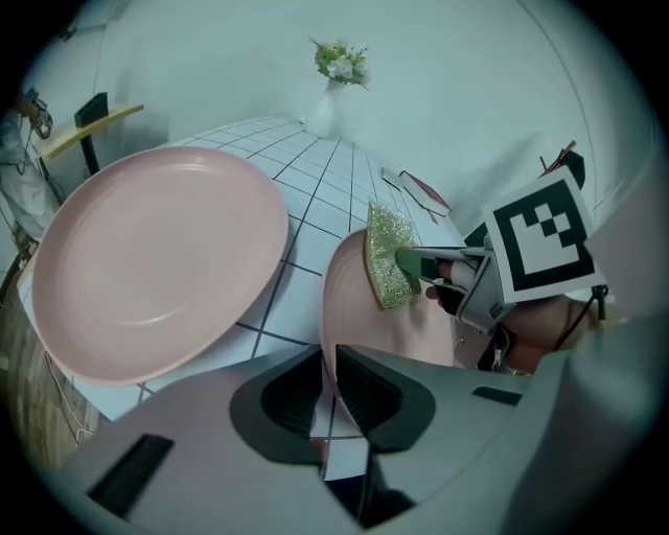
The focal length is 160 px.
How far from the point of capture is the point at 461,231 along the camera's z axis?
3.184 ft

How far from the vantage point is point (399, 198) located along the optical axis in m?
0.439

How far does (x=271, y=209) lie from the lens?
0.484 ft

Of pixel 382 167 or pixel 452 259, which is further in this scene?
pixel 382 167

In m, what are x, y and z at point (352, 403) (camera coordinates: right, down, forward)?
(0.014, 0.090, 0.085)

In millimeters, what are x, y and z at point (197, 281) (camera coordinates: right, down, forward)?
(-103, 10, 100)

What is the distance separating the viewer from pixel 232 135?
24.9cm

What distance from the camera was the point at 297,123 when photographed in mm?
492

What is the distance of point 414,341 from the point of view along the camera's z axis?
166mm

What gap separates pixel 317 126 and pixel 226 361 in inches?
24.90

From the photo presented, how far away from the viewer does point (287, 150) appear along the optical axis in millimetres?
295

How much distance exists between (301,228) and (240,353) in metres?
0.144

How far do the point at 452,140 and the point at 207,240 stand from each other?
3.541ft

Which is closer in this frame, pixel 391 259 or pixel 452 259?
pixel 452 259

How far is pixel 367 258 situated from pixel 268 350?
0.135 metres

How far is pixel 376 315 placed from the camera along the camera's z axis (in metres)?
0.158

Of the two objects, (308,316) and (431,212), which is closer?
(308,316)

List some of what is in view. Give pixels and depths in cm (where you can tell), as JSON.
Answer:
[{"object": "light pink plate", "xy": [157, 277]}, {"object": "darker pink plate", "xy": [355, 304], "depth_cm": 15.3}]
